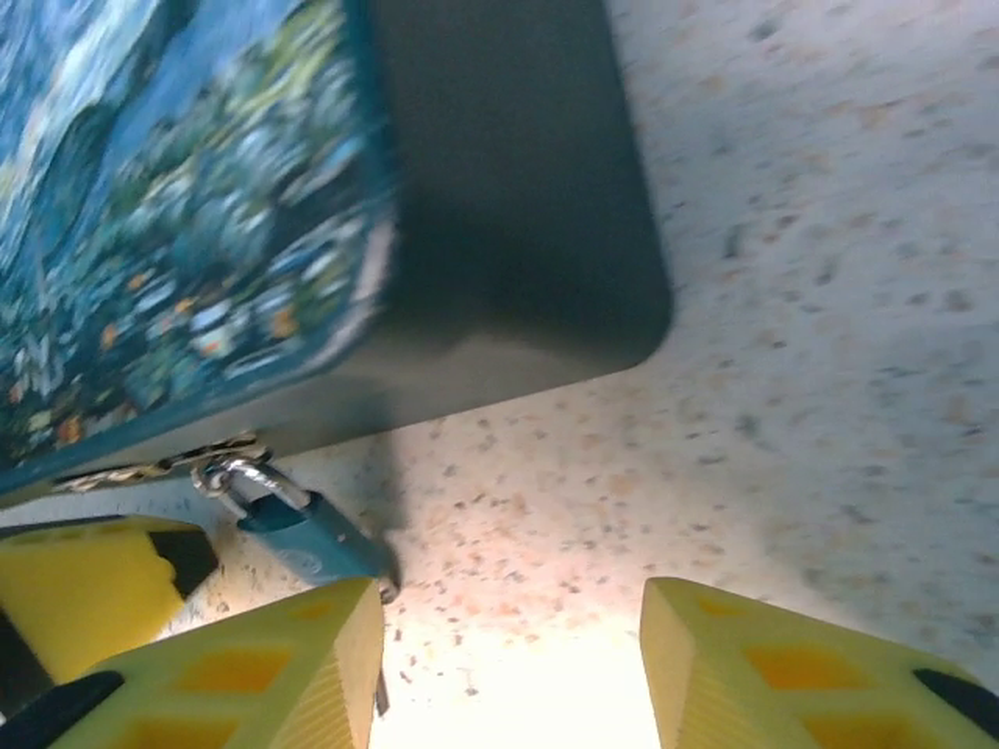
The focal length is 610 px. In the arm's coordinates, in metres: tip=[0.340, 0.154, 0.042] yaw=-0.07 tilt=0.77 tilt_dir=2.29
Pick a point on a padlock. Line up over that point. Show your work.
Padlock: at (314, 539)
Spot straight below the gripper: (606, 562)
Offset right in the image ≈ -0.056 m
Offset up in the image ≈ 0.003 m
Image right, in the arm's axes = (cos(yaw), sin(yaw)) = (cos(-0.07), sin(-0.07)) = (0.998, -0.070)
Image up, in the arm's axes = (-sin(yaw), cos(yaw)) = (0.070, 0.998)
Move = offset right × image right + offset up × image up = -0.056 × (0.998, -0.070) + 0.003 × (0.070, 0.998) = (-0.056, 0.007) m
New position = tip + move = (0.340, 0.154) + (-0.056, 0.007) = (0.284, 0.161) m
Distance to move = √((-0.056)² + 0.007²) = 0.056 m
Lined up before moving (within 0.02 m)? 0.056 ≥ 0.02, so no
